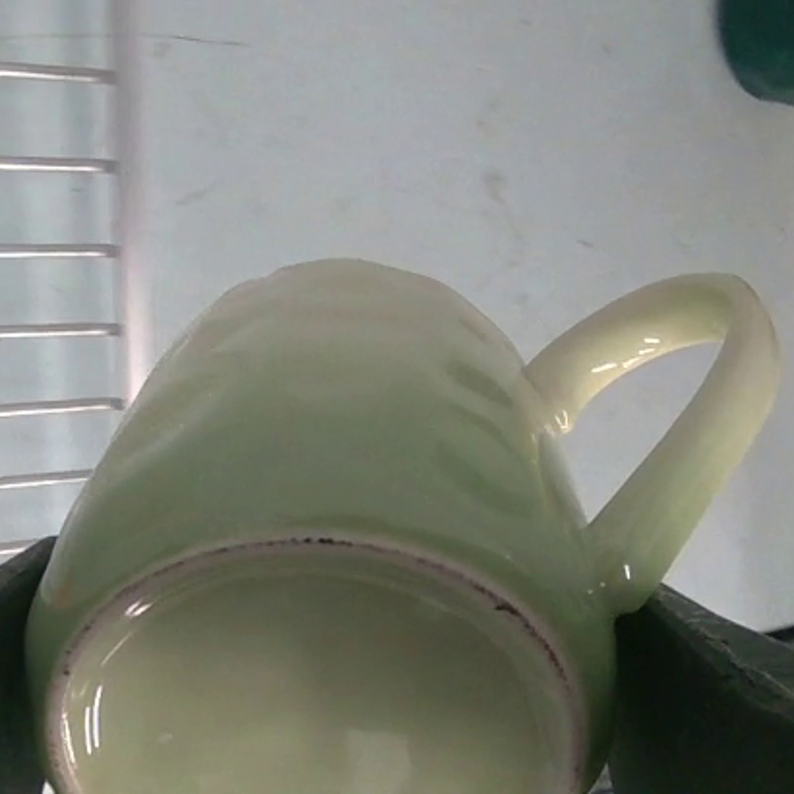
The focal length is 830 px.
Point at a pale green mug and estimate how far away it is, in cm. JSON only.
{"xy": [335, 504], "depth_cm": 9.3}
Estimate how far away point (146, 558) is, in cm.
9.3
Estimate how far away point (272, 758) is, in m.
0.10
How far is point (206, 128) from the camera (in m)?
0.28
